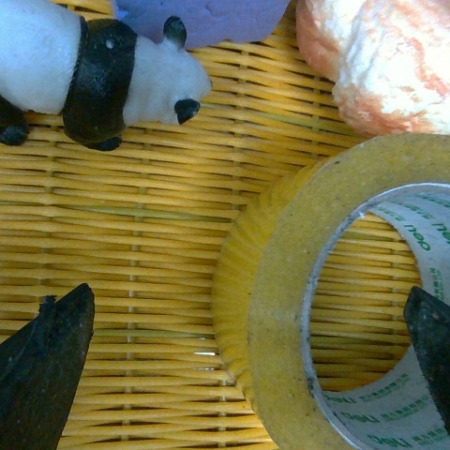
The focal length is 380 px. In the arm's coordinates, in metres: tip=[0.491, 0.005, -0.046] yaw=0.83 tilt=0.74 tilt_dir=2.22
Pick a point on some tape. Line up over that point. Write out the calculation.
Tape: at (440, 187)
Going straight down, the gripper lands at: (249, 298)
Error right in the picture ≈ 0.054 m
Error up in the picture ≈ 0.033 m
Picture right, in the arm's axes = (cos(yaw), sin(yaw)) = (cos(0.83), sin(0.83)) = (0.675, 0.738)
Picture up, in the arm's axes = (-sin(yaw), cos(yaw)) = (-0.738, 0.675)
Move = error right × picture right + error up × picture up = 0.054 × (0.675, 0.738) + 0.033 × (-0.738, 0.675) = (0.012, 0.062) m
New position = tip + move = (0.491, 0.005) + (0.012, 0.062) = (0.503, 0.067) m
Distance to move = √(0.012² + 0.062²) = 0.063 m
Already lined up (within 0.02 m)? 0.063 ≥ 0.02, so no
